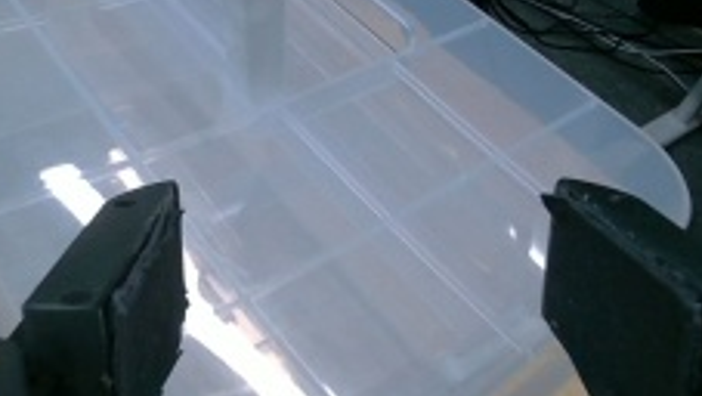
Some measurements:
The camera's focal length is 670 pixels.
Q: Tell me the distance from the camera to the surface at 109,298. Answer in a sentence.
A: The depth is 0.068 m.
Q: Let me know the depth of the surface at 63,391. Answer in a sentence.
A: I'd estimate 0.067 m.
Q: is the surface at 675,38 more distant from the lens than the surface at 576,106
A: yes
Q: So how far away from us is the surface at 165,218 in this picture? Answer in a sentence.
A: I'd estimate 0.090 m.
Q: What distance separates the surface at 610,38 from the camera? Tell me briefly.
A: Estimated at 1.884 m.
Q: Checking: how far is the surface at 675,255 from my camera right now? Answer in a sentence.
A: It's roughly 0.079 m from the lens.
